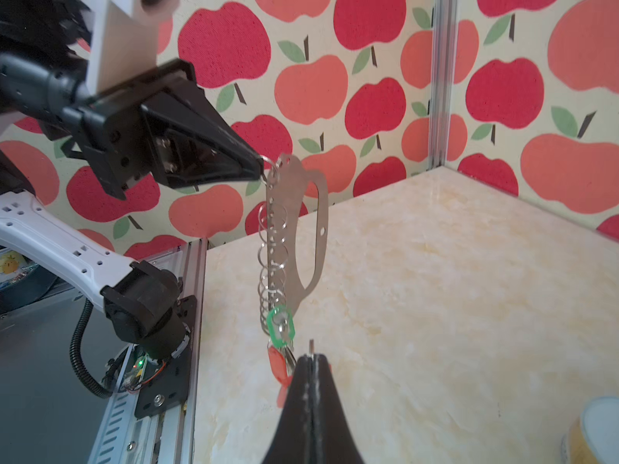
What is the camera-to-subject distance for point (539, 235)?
47.9cm

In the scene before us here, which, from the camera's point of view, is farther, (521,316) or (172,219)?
(172,219)

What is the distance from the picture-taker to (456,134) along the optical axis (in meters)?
0.726

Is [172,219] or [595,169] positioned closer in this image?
[595,169]

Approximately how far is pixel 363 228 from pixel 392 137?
313 mm

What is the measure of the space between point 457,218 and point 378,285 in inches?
9.79

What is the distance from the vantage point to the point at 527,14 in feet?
1.562

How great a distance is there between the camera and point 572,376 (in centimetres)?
30.4

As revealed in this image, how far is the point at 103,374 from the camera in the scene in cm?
43.7

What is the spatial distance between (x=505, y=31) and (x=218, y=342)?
2.611 feet

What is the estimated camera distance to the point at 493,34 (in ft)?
1.784

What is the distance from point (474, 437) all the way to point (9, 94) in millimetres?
505

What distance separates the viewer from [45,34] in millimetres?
170

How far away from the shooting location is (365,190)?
2.638 feet

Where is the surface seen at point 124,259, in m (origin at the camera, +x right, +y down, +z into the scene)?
(-0.263, 0.036, 0.371)

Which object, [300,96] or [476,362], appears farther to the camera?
[300,96]

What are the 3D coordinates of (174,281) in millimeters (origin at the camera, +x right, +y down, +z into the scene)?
(-207, 70, 402)
